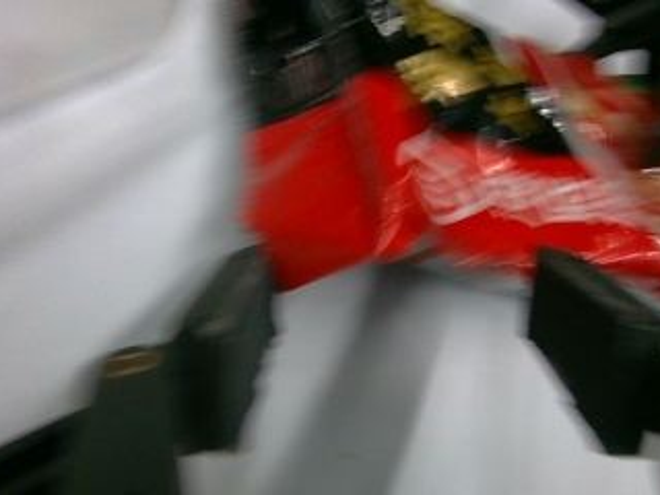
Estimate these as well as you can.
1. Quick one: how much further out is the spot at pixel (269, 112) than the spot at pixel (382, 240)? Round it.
roughly 0.04 m
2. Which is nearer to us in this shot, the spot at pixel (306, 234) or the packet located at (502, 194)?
the spot at pixel (306, 234)
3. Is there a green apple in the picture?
No, there is no green apple in view.
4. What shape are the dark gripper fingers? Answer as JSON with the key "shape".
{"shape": "blocky with flat faces"}
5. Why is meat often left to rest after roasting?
So it keeps its juices
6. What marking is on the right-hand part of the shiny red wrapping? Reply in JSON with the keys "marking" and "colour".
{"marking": "blurred lettering", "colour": "white"}
